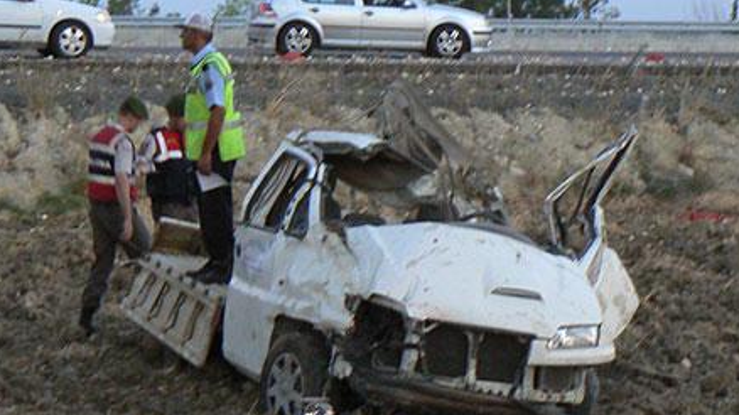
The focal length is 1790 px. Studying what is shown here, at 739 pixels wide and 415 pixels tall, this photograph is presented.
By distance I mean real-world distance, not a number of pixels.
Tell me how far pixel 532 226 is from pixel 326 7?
10369 mm

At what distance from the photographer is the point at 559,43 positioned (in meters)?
34.6

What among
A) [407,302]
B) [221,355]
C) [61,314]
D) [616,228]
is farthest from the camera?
[616,228]

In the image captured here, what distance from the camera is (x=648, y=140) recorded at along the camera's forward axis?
20.8 m

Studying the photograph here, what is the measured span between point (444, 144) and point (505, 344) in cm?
173

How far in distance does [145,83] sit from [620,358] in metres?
10.1

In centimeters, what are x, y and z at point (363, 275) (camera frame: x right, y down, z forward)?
(-3, 37, 976)

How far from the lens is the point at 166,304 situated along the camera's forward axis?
12096 mm

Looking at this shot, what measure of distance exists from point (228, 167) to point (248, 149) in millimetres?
7439

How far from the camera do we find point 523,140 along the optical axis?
20450 millimetres

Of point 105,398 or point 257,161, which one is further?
point 257,161

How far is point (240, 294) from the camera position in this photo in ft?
36.0

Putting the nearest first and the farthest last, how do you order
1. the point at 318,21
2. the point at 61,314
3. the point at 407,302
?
the point at 407,302 → the point at 61,314 → the point at 318,21

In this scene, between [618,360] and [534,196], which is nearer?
[618,360]

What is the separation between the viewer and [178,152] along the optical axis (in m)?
13.5

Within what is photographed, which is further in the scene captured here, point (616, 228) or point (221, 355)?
point (616, 228)

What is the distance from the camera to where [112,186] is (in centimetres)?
1250

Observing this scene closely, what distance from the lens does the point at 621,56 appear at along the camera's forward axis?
2988 centimetres

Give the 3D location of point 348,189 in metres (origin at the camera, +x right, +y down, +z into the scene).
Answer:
(-0.14, -0.12, 11.72)

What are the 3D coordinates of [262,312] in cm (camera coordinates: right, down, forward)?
(-63, 62, 1056)

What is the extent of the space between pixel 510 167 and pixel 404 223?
9614mm

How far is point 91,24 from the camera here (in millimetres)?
24859

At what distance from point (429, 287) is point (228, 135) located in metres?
2.87
